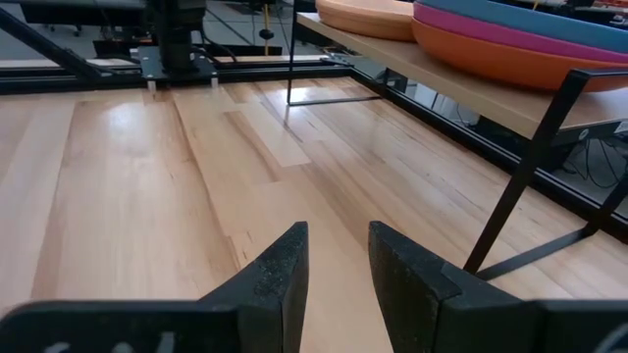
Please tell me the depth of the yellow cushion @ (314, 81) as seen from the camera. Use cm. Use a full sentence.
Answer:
I can't see the yellow cushion here.
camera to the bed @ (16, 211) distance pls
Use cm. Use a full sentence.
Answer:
There isn't a bed in this view.
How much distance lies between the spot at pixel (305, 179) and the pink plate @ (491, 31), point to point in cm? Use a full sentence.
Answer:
The 3D distance between the spot at pixel (305, 179) and the pink plate @ (491, 31) comes to 23.1cm.
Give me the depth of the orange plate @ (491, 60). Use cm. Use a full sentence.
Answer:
Relative to the camera, the orange plate @ (491, 60) sits at a depth of 24.1cm.
